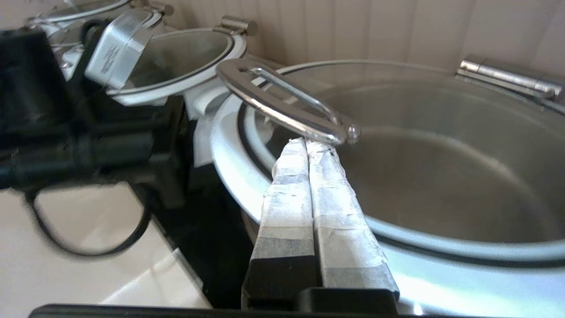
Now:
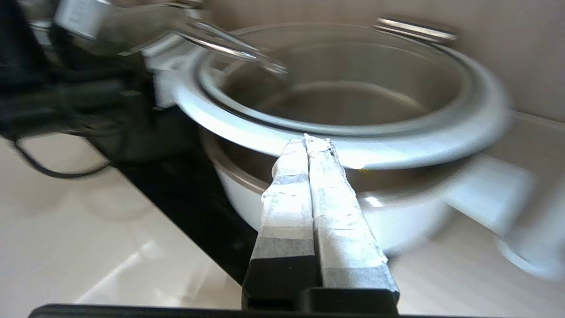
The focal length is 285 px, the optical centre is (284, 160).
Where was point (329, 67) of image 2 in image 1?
[393, 113]
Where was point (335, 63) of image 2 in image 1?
[401, 110]
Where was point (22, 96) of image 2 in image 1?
[43, 151]
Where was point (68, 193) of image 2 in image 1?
[93, 232]
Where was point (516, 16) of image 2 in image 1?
out of view
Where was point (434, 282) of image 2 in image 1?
out of view
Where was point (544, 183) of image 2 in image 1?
out of view
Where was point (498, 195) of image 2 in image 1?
out of view
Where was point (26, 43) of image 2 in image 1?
[53, 93]
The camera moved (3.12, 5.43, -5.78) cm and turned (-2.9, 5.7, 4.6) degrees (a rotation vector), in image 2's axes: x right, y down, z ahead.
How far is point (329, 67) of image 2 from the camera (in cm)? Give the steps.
Same point in image 1: (393, 113)
Lens distortion: small
Without the rotation = (393, 113) rotated by (2.9, -5.7, -4.6) degrees = (358, 92)
Parallax in x = 358 − 329 = 29 px
Pixels from centre = 358 − 284 = 74 px
Depth = (focal length × move right − pixels from centre × move ahead) / parallax = (285 × 3.12 − 74 × (-5.78)) / 29 = (889.2 − (-427.72)) / 29 = 1316.92 / 29 = 45.4 cm
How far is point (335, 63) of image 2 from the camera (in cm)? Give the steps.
Same point in image 1: (401, 110)
Lens distortion: small
Without the rotation = (401, 110) rotated by (2.9, -5.7, -4.6) degrees = (365, 89)
Parallax in x = 365 − 335 = 30 px
Pixels from centre = 365 − 284 = 81 px
Depth = (focal length × move right − pixels from centre × move ahead) / parallax = (285 × 3.12 − 81 × (-5.78)) / 30 = (889.2 − (-468.18)) / 30 = 1357.38 / 30 = 45.2 cm
